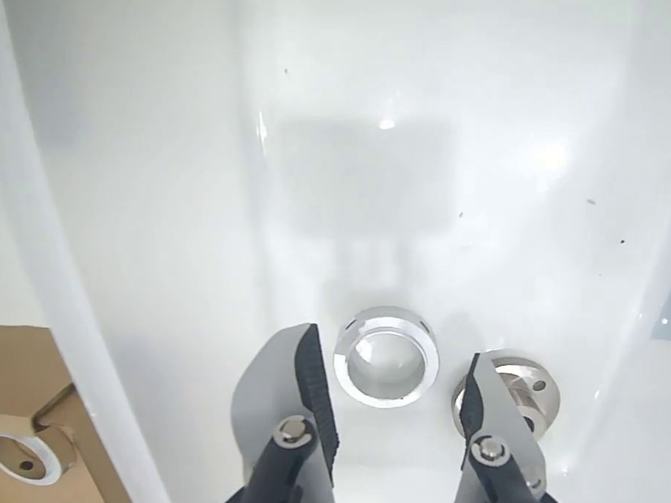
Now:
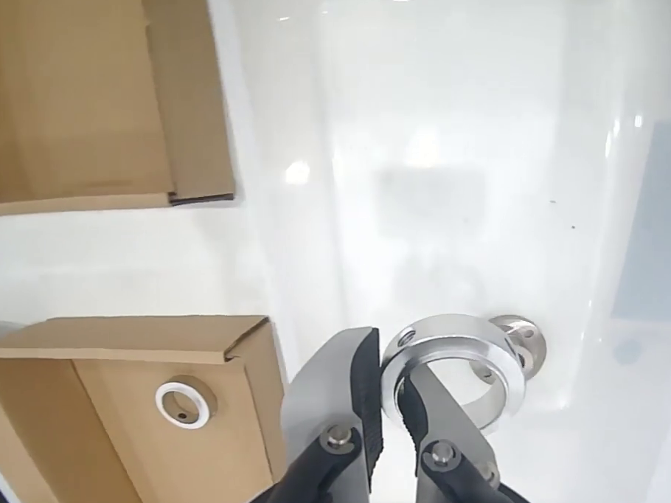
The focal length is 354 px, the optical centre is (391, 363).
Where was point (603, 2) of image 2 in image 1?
out of view
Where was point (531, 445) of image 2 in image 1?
out of view
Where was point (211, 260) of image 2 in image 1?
[45, 242]
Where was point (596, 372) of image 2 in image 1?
[607, 433]
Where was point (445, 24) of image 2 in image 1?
out of view
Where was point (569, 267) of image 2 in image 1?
[601, 299]
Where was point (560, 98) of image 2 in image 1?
[633, 38]
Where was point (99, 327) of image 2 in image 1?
out of view
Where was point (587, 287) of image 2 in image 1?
[618, 327]
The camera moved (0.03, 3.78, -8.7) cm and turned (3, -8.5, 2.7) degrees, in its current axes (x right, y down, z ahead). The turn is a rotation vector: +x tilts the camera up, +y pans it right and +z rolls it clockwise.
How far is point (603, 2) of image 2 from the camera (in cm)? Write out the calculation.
Match in image 1: out of view, so can't triangulate
Depth by eye ≈ 17.1 cm
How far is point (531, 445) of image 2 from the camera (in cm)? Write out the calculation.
Match in image 1: out of view, so can't triangulate
Depth by eye ≈ 30.5 cm
